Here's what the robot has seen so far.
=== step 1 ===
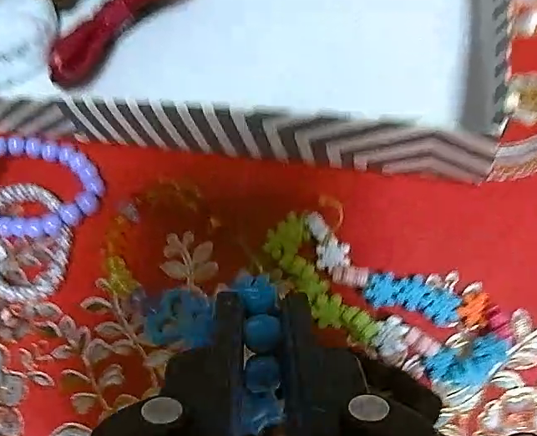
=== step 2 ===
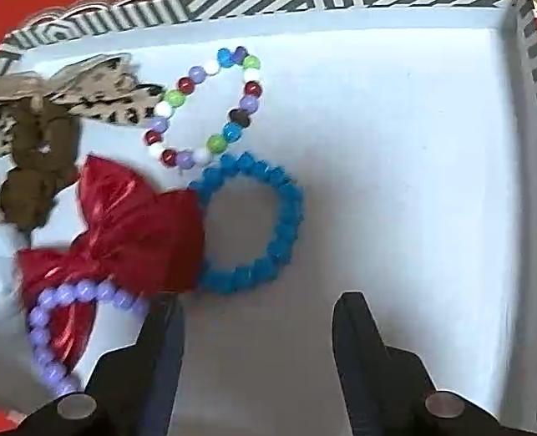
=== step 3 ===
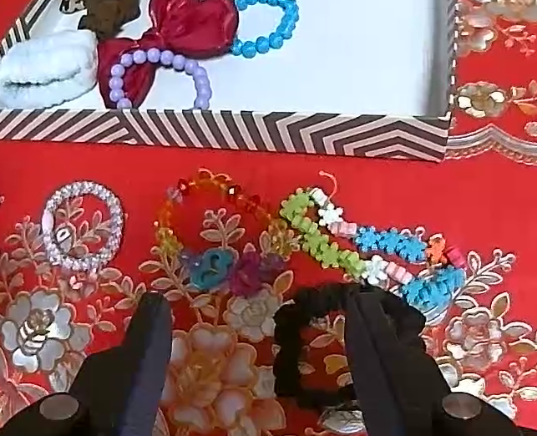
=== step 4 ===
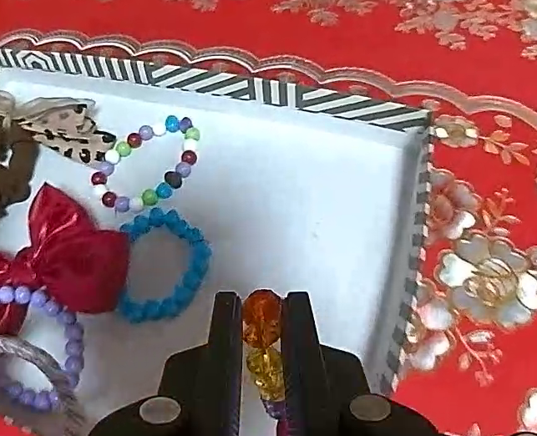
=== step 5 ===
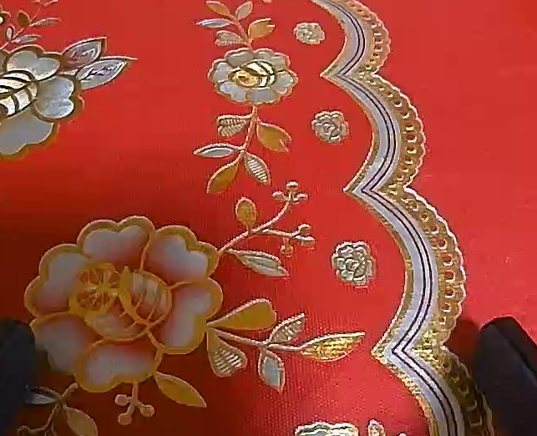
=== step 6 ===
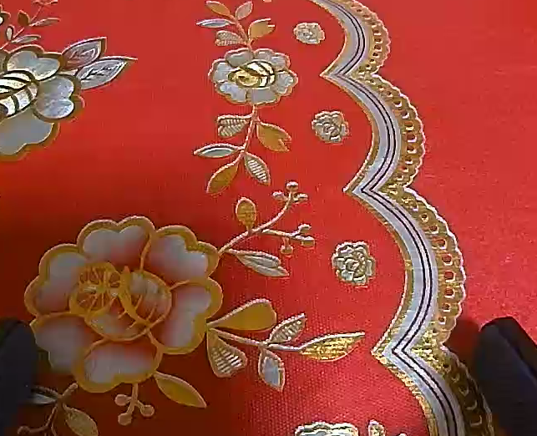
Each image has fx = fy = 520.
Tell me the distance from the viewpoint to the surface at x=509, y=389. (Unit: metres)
Approximately 0.093 m.
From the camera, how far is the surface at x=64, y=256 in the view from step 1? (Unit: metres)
Approximately 0.214 m.
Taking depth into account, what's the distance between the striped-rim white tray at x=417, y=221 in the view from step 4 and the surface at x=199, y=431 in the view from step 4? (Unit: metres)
About 0.195 m, straight-line.
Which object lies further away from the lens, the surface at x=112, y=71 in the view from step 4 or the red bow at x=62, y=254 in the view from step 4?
I'd go with the surface at x=112, y=71 in the view from step 4.
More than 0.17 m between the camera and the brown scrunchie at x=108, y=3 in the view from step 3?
yes
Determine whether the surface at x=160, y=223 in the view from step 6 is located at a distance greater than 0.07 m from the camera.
yes
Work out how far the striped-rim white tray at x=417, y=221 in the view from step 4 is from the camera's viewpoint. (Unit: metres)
Close to 0.253 m.
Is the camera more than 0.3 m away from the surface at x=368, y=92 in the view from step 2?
no
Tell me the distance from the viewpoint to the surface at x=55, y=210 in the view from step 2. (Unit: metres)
The depth is 0.268 m.
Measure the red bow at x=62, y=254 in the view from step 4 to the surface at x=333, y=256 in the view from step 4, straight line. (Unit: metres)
Around 0.145 m, point to point.
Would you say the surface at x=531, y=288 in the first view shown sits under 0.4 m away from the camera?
yes
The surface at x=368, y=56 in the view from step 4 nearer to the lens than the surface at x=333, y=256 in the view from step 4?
no
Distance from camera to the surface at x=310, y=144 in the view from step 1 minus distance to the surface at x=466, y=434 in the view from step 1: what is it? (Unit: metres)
That's about 0.038 m.
